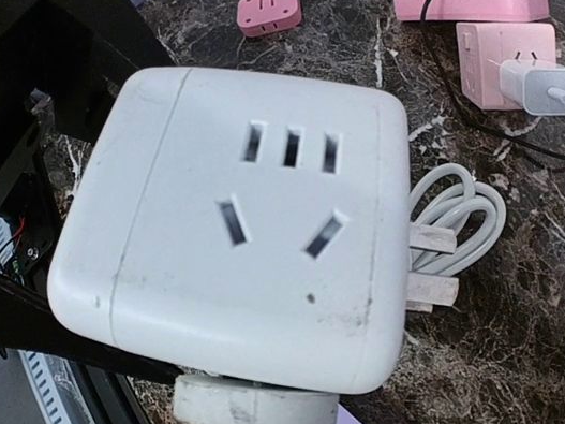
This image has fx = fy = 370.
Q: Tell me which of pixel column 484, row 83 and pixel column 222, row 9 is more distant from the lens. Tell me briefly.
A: That would be pixel column 222, row 9.
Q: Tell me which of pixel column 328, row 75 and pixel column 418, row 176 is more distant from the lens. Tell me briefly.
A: That would be pixel column 328, row 75.
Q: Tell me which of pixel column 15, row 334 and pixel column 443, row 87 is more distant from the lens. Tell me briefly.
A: That would be pixel column 443, row 87.
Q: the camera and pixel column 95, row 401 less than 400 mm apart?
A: yep
